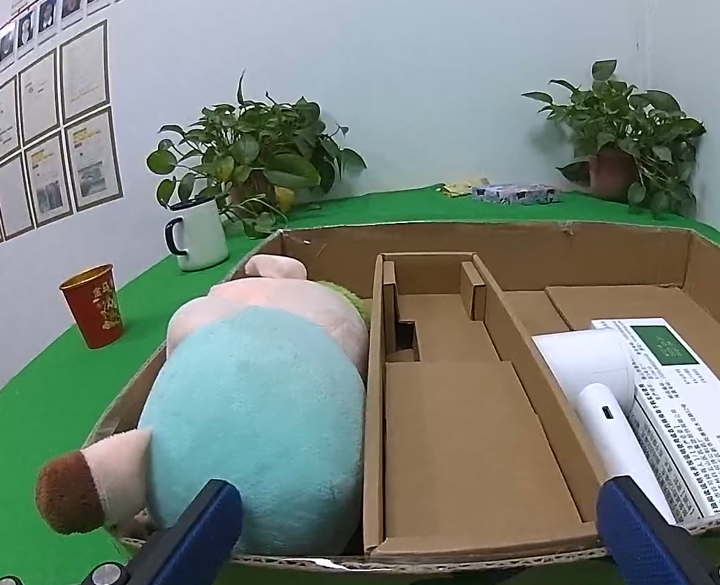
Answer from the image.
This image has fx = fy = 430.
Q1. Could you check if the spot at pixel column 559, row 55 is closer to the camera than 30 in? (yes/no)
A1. no

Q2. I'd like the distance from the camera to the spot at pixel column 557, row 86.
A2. The depth is 112.7 cm.

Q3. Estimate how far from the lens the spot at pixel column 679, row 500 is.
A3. The depth is 13.5 cm.

